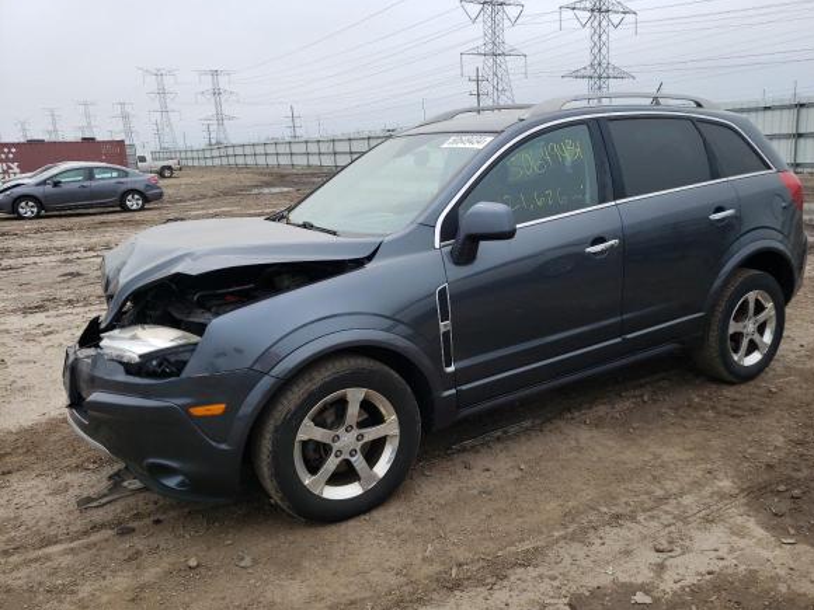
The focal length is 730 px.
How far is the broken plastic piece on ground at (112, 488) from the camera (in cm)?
382.8
